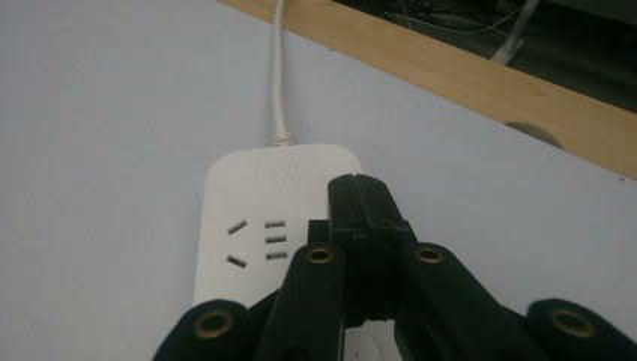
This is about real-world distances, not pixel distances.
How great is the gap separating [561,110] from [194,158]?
0.26 meters

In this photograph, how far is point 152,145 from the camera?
189 millimetres

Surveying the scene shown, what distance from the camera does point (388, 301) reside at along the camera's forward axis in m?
0.07

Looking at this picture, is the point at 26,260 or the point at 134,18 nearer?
the point at 26,260

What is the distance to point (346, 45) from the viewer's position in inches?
11.10

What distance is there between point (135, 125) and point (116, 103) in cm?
2.8

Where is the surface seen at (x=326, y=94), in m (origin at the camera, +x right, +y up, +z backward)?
(0.006, 0.057, -0.217)

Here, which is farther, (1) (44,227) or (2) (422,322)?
(1) (44,227)

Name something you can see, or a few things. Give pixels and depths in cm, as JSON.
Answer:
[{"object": "white power strip", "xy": [274, 226], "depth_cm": 12.4}]

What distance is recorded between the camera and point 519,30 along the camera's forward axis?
4.127 ft

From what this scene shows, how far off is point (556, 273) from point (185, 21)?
1.006ft

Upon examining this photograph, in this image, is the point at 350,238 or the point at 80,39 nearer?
the point at 350,238

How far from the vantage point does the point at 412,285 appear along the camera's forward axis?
0.191ft

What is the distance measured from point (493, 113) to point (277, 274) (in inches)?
8.11

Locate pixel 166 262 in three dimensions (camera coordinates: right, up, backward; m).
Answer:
(-0.069, -0.037, -0.147)

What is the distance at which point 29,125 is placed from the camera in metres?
0.20

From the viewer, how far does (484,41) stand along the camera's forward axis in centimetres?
146.0

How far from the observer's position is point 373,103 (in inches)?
8.39
